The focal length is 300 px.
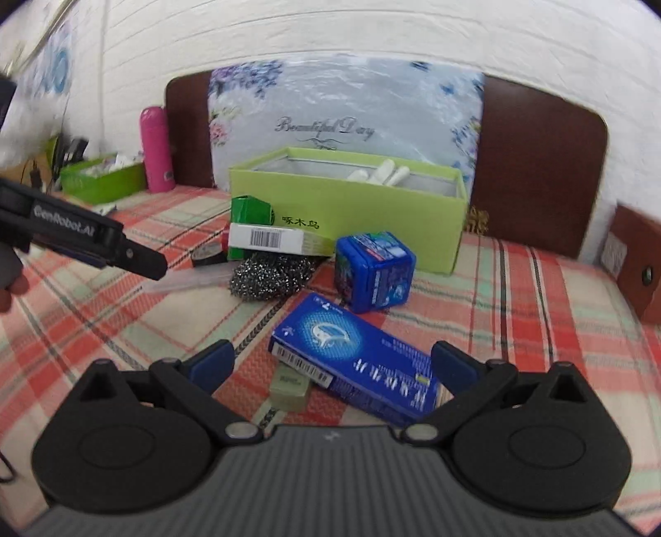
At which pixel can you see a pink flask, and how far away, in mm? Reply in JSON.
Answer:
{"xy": [157, 149], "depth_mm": 549}

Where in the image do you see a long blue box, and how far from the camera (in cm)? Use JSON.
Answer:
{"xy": [360, 359], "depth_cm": 18.3}

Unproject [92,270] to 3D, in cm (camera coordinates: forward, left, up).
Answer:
(30.6, 30.5, -0.5)

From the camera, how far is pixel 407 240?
0.318 metres

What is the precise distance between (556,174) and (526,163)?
0.052 meters

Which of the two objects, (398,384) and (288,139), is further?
(288,139)

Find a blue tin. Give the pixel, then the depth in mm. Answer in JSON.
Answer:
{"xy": [374, 271], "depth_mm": 246}

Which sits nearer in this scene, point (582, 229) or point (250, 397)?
point (250, 397)

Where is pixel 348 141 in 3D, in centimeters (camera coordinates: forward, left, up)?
(45.3, -2.7, 19.6)

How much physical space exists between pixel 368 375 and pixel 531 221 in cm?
37.9

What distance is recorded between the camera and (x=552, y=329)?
9.68 inches

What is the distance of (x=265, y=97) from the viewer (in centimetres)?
46.5

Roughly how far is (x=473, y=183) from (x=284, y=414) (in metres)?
0.396

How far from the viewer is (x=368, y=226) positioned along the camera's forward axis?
0.327 m

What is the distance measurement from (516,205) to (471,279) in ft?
0.577

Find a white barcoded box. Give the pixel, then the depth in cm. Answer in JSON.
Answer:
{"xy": [277, 240], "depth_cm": 24.0}

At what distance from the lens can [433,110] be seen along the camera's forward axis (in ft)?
1.255

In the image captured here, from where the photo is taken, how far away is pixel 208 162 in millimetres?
577

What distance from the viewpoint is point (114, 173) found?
1.689ft

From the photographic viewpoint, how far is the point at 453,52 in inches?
13.63

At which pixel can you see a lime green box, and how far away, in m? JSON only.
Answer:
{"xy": [372, 207], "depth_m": 0.312}

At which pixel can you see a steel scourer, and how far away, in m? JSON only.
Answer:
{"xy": [269, 277], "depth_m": 0.264}

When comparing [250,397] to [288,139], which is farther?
[288,139]
